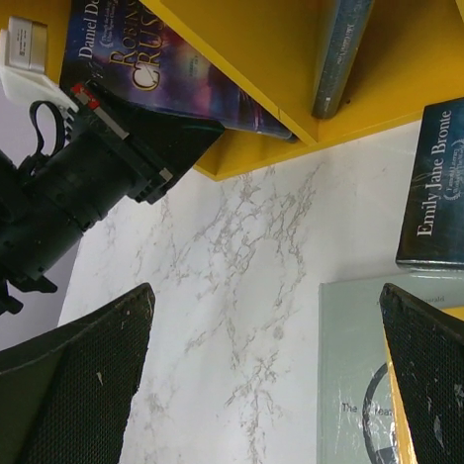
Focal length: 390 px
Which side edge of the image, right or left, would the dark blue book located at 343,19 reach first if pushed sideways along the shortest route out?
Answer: right
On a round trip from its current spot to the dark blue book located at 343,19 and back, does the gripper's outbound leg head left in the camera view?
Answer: no
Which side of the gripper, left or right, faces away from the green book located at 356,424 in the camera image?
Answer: left
